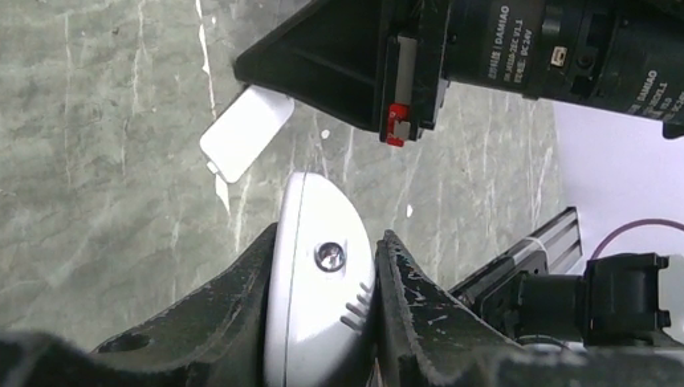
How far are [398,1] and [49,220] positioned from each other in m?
0.15

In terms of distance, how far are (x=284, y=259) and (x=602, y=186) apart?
29.76 inches

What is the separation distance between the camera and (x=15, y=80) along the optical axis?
198mm

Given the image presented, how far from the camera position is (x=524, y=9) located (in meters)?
0.20

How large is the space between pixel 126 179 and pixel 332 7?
0.11 metres

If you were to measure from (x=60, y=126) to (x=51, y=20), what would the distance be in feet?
0.13

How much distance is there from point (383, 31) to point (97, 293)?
0.484ft

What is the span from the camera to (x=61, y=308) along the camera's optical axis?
0.682 feet

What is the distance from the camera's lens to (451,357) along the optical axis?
72 millimetres

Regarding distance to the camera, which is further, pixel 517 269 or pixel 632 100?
pixel 517 269

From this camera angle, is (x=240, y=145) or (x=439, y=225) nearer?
(x=240, y=145)

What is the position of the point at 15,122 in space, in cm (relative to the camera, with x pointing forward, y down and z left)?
(19.7, -2.4, 11.2)

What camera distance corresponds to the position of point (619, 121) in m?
0.73

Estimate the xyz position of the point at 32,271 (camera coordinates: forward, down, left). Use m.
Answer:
(0.200, 0.026, 0.106)

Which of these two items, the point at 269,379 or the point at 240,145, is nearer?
the point at 269,379

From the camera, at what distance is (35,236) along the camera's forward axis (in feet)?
0.66

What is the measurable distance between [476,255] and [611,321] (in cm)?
12.3

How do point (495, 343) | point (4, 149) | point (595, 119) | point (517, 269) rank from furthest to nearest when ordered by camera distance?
point (595, 119) > point (517, 269) > point (4, 149) > point (495, 343)

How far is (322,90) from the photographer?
0.858ft

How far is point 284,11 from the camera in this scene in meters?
0.32

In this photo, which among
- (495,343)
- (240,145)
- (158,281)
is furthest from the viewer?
(240,145)

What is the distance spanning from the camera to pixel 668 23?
0.622 ft

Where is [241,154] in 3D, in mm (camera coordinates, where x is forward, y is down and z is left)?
(283, -19, 49)
